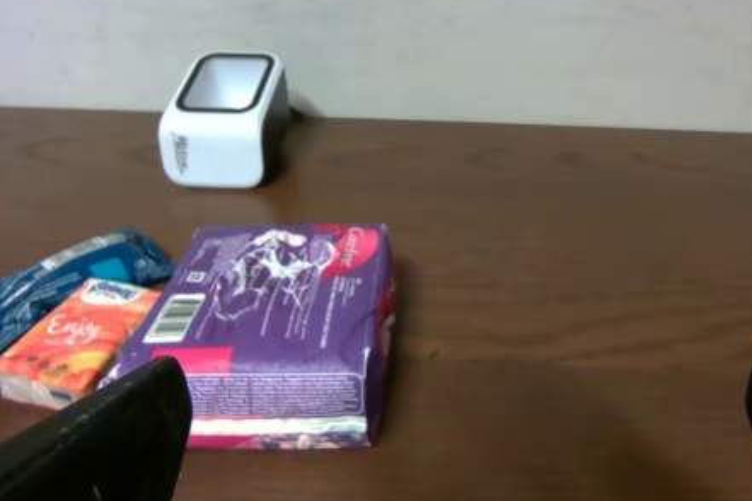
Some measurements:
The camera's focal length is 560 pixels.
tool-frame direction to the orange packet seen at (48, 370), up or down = down
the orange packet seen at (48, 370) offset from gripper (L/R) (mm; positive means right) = -203
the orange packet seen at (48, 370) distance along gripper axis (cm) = 13.7
